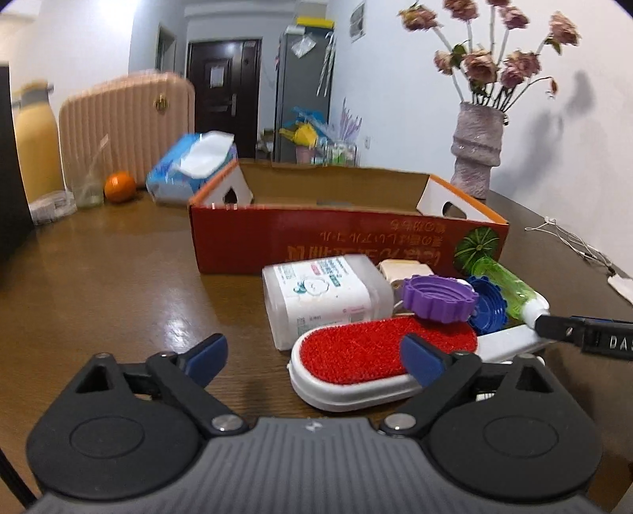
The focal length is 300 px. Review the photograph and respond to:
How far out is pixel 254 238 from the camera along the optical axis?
0.258 m

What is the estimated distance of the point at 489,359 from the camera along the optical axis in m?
0.167

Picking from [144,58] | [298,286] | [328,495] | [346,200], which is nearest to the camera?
[328,495]

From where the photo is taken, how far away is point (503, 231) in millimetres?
277

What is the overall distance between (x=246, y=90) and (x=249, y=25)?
1151 mm

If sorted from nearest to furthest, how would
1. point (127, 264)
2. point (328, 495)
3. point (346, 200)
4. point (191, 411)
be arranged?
point (328, 495) < point (191, 411) < point (127, 264) < point (346, 200)

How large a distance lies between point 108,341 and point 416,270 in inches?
9.97

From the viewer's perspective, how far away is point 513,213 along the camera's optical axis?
59.9 cm

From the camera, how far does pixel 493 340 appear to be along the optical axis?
18.4cm

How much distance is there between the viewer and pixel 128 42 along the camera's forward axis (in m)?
1.663

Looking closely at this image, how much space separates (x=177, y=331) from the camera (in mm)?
205

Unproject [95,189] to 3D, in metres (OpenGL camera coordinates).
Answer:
(-0.422, 0.142, -0.441)

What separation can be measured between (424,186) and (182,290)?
1.375 ft

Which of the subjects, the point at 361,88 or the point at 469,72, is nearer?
the point at 469,72

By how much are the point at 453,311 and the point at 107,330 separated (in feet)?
0.845

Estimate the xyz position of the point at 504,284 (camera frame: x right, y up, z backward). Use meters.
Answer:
(0.181, -0.020, -0.240)

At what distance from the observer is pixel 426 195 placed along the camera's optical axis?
1.505ft

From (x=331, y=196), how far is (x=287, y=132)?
2.541 m

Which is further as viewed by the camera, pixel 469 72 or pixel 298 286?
pixel 469 72

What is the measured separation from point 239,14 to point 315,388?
16.914 ft

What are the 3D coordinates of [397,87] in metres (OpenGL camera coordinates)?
(0.467, 1.002, -1.424)

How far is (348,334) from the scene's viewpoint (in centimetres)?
17.4

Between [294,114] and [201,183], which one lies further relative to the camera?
[294,114]
